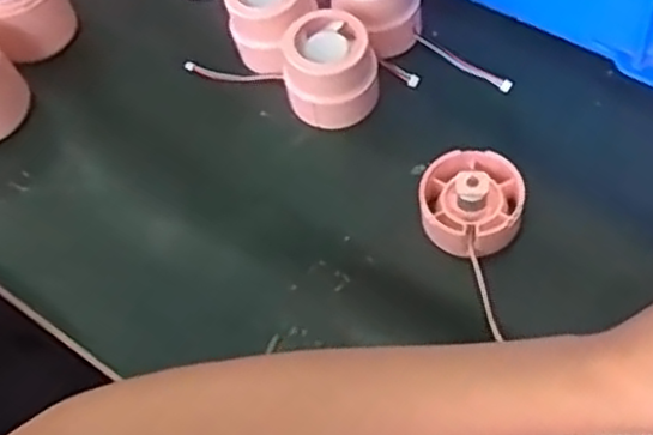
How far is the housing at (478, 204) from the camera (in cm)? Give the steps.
Edges: (466, 149), (466, 258)
True size ≈ 5.9 cm
Apparent size = 258 − 149 = 109 px
Focal length ≈ 830 px
Depth = focal length × true size ÷ apparent size = 830 × 5.9 ÷ 109 = 44.9 cm
